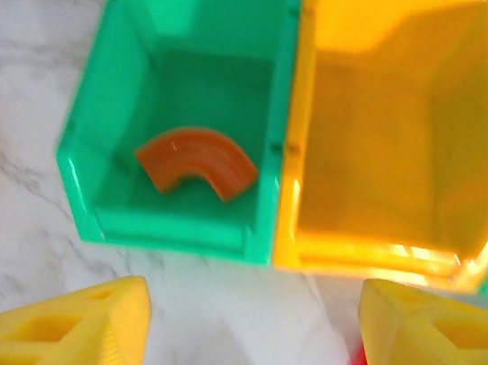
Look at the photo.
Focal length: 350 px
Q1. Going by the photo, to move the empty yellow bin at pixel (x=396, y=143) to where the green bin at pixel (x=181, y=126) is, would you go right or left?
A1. left

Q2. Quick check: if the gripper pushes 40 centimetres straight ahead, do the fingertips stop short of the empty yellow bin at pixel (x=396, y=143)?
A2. no

